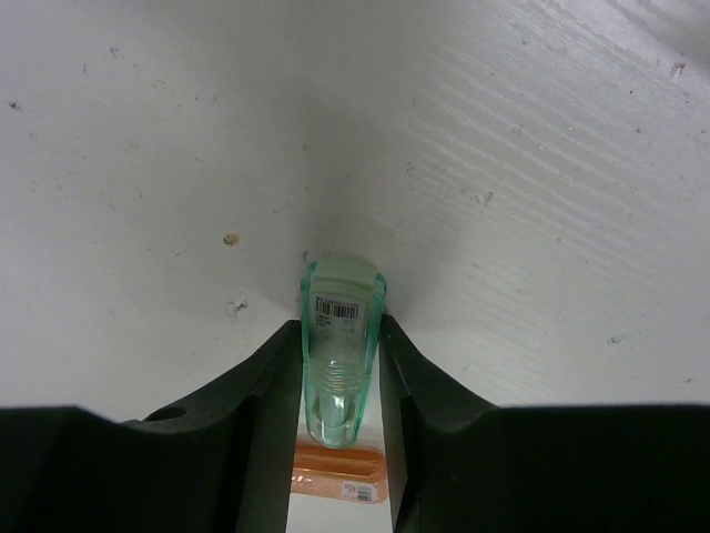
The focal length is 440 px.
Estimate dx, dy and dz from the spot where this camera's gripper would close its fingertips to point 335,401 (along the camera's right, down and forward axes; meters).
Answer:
(-0.002, 0.027, 0.006)

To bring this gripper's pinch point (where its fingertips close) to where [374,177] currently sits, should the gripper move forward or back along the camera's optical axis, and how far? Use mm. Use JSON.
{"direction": "back", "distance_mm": 27}

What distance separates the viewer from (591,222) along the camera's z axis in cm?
12.2

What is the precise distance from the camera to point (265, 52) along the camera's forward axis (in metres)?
0.107

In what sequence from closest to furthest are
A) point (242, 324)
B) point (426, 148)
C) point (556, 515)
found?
point (556, 515), point (426, 148), point (242, 324)

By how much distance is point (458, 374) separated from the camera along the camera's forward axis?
0.523 ft

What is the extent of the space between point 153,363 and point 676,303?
0.186 m

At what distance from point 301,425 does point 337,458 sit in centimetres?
2.0

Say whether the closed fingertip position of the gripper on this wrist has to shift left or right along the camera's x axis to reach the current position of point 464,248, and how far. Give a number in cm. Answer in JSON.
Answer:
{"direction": "right", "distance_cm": 3.7}

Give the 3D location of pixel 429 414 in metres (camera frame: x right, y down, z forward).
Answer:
(0.012, 0.023, 0.070)

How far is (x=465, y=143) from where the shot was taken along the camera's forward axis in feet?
0.375

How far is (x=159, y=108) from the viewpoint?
11.8 cm

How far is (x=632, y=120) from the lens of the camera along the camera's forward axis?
0.106 meters

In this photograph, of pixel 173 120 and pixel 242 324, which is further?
pixel 242 324

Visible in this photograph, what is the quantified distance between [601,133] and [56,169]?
155mm

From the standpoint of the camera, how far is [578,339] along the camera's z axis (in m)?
0.145

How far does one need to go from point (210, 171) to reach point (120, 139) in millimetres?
27

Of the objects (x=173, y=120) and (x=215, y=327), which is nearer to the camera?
(x=173, y=120)

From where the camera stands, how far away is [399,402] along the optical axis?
0.081 m

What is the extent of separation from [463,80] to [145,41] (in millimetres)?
80

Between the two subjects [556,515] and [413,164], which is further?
[413,164]

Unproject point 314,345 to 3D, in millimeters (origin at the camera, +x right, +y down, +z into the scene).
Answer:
(-14, 25, 144)

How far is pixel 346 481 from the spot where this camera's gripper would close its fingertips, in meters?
0.075

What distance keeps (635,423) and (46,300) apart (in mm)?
189

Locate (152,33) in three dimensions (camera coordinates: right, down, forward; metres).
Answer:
(-0.051, -0.059, 0.108)

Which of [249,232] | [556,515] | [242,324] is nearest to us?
[556,515]

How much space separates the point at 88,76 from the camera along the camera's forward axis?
11.5 centimetres
